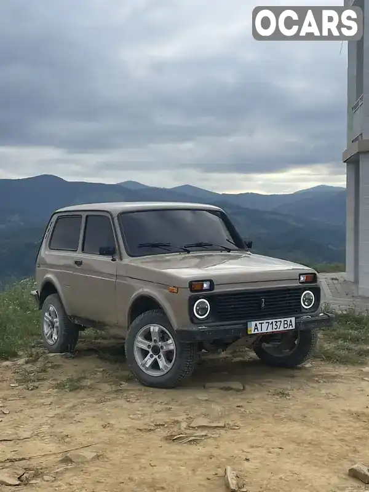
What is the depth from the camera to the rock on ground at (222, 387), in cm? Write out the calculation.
Edges: (204, 386), (244, 386)
Real size across the line of sight ≈ 40.4 cm
Size in the image = 244 − 204 = 40 px
Focal length ≈ 620 px
Distance = focal length × real size ÷ size in the image = 620 × 40.4 ÷ 40 = 626.2 cm
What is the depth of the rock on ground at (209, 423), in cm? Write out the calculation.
Edges: (189, 424), (225, 424)
Real size across the line of sight ≈ 28.5 cm
Size in the image = 225 − 189 = 36 px
Distance = focal length × real size ÷ size in the image = 620 × 28.5 ÷ 36 = 490.8 cm
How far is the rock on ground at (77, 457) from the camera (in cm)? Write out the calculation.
Edges: (61, 458), (98, 454)
Real size across the line of sight ≈ 25.7 cm
Size in the image = √((98 − 61)² + (458 − 454)²) = 37 px
Distance = focal length × real size ÷ size in the image = 620 × 25.7 ÷ 37 = 430.6 cm
